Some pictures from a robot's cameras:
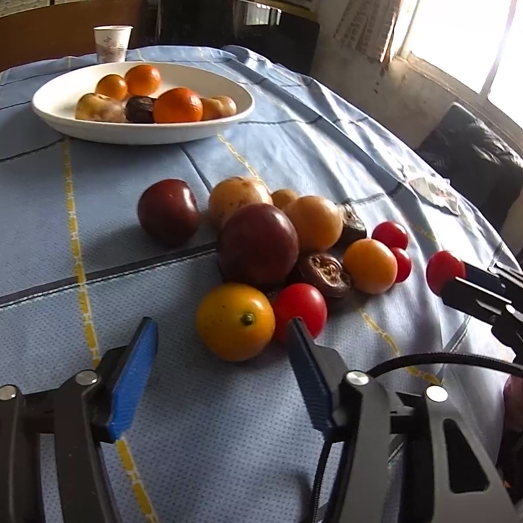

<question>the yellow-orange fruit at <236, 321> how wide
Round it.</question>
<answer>4 centimetres</answer>
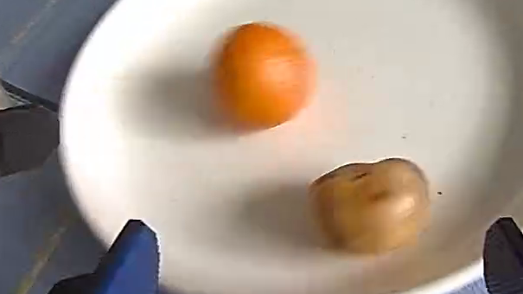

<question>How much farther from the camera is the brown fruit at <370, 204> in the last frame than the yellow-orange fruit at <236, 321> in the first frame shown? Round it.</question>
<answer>6 centimetres</answer>
